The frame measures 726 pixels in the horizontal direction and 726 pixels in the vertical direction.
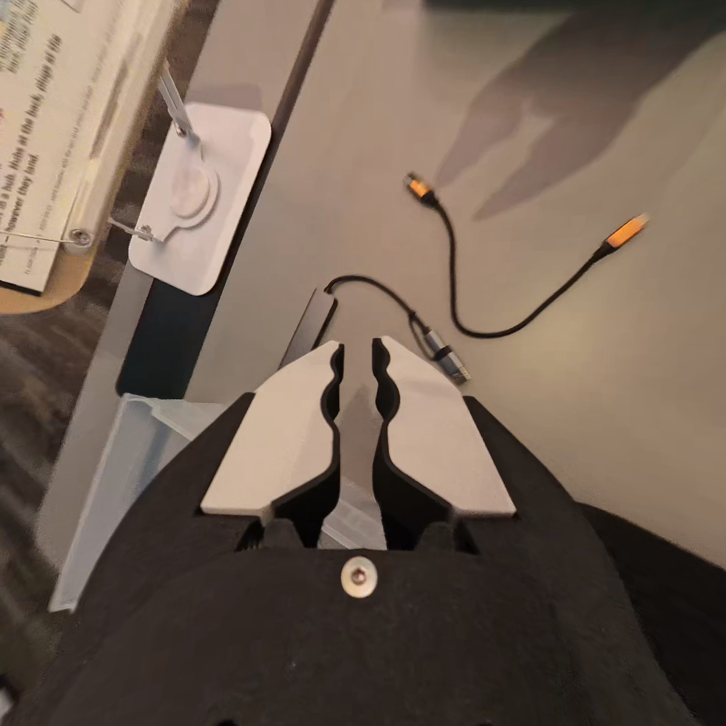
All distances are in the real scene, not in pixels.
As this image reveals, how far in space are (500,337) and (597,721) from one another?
0.804ft

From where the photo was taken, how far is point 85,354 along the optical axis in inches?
62.41

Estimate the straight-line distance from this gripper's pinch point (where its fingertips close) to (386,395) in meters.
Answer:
0.048

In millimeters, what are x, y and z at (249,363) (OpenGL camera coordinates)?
(-127, 0, -340)

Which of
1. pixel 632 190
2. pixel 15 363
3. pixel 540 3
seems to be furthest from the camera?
pixel 15 363

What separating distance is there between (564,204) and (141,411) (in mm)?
399

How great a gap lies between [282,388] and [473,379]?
0.668 ft

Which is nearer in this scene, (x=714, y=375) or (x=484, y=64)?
(x=714, y=375)

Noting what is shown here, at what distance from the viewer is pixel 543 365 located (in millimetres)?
244

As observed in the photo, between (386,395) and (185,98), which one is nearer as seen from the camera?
(386,395)

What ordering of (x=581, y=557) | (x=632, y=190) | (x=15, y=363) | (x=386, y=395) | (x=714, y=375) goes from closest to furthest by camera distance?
1. (x=581, y=557)
2. (x=386, y=395)
3. (x=714, y=375)
4. (x=632, y=190)
5. (x=15, y=363)

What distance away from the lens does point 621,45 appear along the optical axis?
0.792ft

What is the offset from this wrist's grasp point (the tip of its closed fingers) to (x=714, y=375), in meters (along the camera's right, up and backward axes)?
(0.242, -0.017, -0.065)

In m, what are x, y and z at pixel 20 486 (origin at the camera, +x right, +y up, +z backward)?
(-1.945, -0.704, -1.732)

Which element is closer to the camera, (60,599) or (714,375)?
(714,375)

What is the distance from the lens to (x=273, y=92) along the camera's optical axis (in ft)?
1.165

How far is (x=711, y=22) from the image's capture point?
0.223 metres

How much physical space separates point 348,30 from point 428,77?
0.119m

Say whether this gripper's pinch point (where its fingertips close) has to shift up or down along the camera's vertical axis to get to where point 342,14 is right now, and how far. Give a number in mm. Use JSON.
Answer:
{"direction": "up", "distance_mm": 371}

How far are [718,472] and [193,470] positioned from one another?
312 mm

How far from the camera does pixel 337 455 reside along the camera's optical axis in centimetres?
7.5

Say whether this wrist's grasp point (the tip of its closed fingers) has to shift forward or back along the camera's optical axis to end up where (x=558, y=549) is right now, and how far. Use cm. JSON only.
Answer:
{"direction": "back", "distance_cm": 8.7}

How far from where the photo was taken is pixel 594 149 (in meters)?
0.243

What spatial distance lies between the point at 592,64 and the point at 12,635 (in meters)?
3.136

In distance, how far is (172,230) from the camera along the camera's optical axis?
0.389 m

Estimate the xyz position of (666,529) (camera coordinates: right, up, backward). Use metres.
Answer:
(0.211, -0.116, -0.212)

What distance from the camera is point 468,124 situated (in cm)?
27.7
